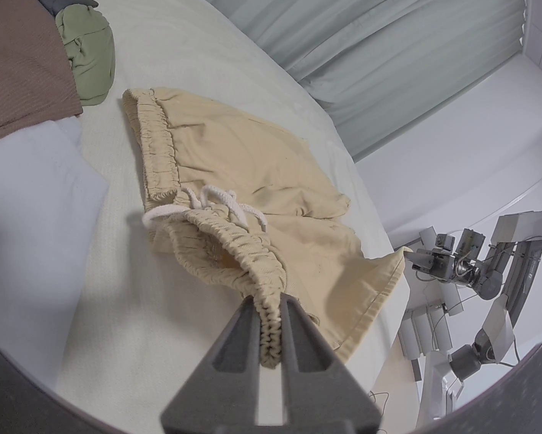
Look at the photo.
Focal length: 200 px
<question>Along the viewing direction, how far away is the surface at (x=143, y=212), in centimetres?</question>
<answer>14.7</answer>
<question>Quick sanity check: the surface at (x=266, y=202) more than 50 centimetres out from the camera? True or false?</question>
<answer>false</answer>
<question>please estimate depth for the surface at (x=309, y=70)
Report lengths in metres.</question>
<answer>1.088</answer>
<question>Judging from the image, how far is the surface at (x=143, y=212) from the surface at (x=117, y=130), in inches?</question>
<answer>3.4</answer>
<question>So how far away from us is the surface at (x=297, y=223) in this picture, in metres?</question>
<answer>0.276</answer>
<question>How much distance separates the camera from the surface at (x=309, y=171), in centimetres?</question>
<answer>39.4</answer>
